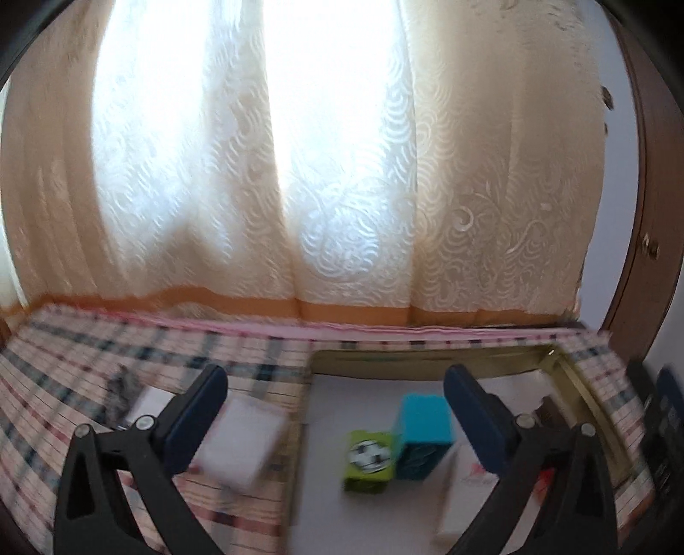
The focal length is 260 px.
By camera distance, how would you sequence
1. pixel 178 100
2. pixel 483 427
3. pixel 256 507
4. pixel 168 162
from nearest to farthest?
pixel 483 427, pixel 256 507, pixel 178 100, pixel 168 162

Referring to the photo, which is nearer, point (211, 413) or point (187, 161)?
point (211, 413)

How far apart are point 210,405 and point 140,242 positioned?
1.068ft

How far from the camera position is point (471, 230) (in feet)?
0.90

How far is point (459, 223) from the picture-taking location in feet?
0.90

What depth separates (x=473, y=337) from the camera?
318 mm

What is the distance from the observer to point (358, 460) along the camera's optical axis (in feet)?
0.48

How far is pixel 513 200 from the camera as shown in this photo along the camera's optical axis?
24.7 centimetres

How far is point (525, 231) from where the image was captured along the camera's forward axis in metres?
0.26

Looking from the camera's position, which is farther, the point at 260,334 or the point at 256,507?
the point at 260,334

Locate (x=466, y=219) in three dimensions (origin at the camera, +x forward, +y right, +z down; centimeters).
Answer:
(27.0, 15.4, -8.5)

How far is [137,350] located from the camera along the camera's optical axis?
0.885 feet

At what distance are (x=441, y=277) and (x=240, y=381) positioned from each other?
0.873 ft

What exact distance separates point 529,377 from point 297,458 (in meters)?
0.27

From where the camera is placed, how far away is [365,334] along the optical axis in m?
0.32

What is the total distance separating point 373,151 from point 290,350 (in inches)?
9.21

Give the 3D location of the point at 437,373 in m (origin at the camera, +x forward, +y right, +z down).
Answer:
(0.243, 0.105, 0.083)
